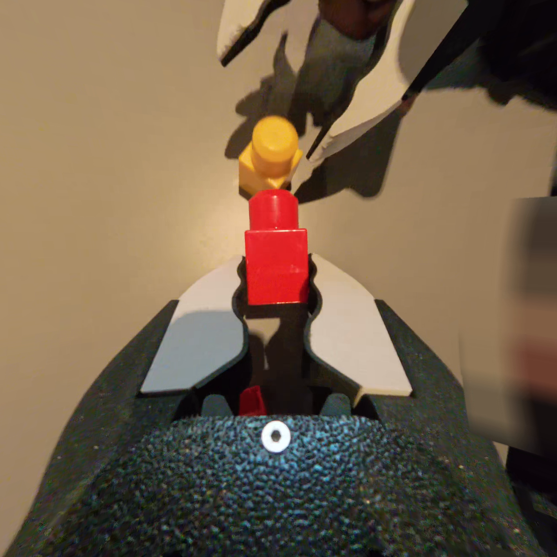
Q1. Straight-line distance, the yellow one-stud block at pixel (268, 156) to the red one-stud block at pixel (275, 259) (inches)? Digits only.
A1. 2.5

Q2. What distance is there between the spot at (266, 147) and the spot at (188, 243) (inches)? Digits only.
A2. 3.6

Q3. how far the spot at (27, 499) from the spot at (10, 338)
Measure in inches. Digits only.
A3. 4.1

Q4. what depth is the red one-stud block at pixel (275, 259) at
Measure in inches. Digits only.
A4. 4.6

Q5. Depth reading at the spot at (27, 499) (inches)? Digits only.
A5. 5.9

